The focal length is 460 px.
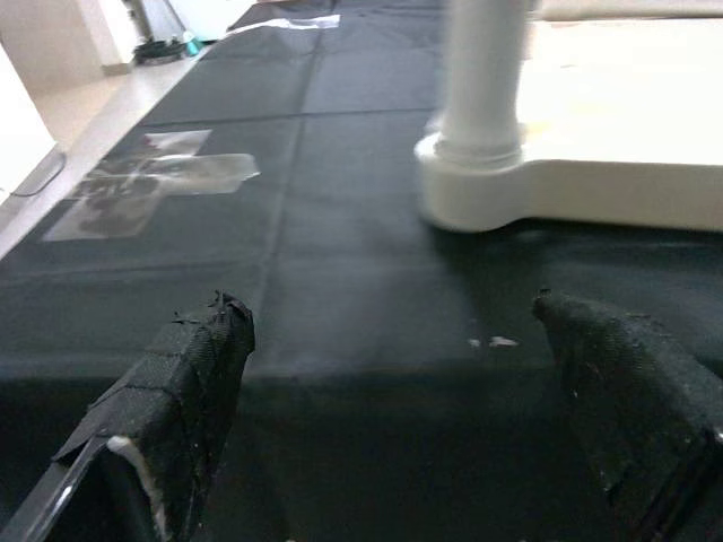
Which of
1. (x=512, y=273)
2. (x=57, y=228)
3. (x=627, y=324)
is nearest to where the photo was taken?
(x=627, y=324)

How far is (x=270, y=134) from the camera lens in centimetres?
39.9

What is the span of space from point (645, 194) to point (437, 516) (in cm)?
19.7

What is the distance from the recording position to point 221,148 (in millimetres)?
385

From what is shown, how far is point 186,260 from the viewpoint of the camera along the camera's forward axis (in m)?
0.268

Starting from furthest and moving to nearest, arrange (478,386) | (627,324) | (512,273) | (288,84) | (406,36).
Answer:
1. (406,36)
2. (288,84)
3. (512,273)
4. (478,386)
5. (627,324)

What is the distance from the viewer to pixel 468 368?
0.648 feet

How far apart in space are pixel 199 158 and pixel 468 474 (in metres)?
0.307

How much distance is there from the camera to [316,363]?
0.206 m

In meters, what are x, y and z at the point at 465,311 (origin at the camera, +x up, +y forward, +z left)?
(-0.018, 0.220, -0.050)

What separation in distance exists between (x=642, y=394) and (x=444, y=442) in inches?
5.66

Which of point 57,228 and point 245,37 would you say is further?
point 245,37

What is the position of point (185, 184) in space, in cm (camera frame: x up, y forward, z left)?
(6.6, 34.0, 13.2)

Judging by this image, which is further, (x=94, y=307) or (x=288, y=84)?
(x=288, y=84)

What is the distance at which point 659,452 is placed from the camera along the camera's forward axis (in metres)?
0.065

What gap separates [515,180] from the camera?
0.806 ft

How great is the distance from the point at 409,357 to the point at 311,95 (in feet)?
1.153

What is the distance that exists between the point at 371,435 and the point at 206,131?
32.8 cm

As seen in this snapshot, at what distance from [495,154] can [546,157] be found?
1.17 inches

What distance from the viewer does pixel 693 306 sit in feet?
0.683

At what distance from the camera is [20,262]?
10.90 inches

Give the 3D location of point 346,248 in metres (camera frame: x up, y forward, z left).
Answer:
(0.014, 0.266, 0.010)

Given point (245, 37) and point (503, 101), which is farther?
point (245, 37)
